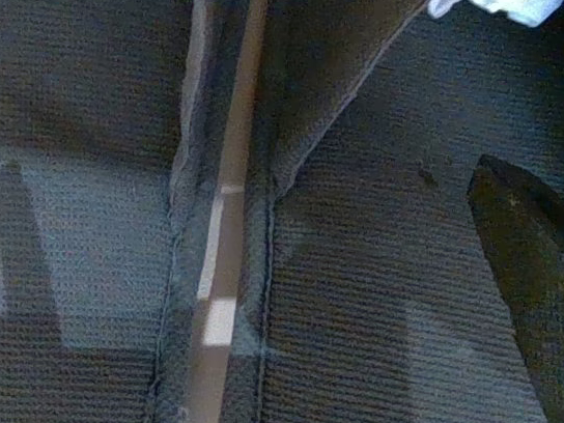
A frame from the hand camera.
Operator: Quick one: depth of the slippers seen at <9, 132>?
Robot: around 13.9 centimeters
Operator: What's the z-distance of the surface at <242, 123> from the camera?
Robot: around 16.0 centimeters
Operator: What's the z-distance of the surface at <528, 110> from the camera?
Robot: around 16.8 centimeters
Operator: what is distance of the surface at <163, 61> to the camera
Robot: around 15.0 centimeters
